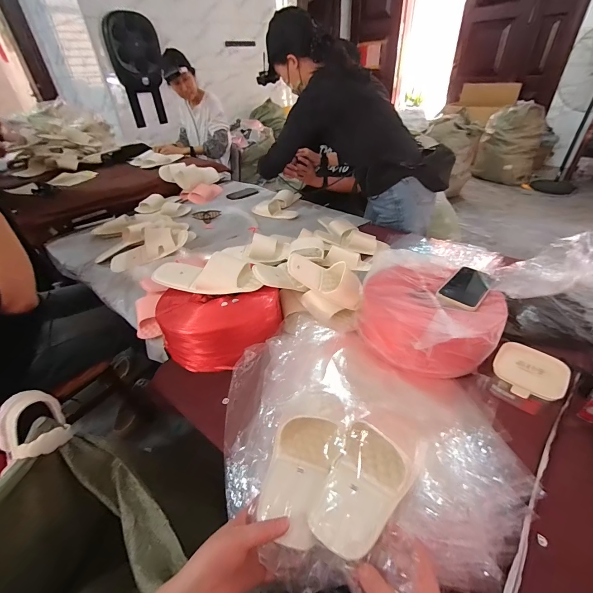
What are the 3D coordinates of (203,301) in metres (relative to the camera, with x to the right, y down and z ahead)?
(-0.217, 0.011, 0.712)

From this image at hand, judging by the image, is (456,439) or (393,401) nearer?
(456,439)

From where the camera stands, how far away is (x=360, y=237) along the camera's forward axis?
1109mm

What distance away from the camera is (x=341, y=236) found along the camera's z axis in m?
1.22

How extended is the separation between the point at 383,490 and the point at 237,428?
25.8 centimetres

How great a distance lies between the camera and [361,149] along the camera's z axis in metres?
1.48

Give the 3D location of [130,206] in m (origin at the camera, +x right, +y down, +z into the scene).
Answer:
(-0.802, -0.435, 1.481)

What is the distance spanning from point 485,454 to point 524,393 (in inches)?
5.88

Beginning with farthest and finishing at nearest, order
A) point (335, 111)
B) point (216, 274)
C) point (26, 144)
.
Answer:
point (26, 144)
point (335, 111)
point (216, 274)

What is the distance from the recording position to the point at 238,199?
1.64 meters

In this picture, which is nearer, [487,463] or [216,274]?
[487,463]

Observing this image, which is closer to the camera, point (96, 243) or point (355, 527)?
point (355, 527)

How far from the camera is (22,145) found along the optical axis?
5.176 ft

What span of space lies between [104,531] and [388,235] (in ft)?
4.02

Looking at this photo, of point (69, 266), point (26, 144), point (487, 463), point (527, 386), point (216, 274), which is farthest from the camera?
point (26, 144)

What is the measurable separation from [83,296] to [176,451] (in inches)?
28.90

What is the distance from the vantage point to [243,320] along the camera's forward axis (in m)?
0.66

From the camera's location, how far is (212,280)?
72.9cm

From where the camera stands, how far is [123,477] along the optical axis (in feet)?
2.04

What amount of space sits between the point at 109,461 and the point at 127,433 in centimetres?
77.2

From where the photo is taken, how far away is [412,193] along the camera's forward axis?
1128 mm

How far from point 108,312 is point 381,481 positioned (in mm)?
1006

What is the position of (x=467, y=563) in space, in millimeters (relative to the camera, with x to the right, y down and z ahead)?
(211, 329, 378)
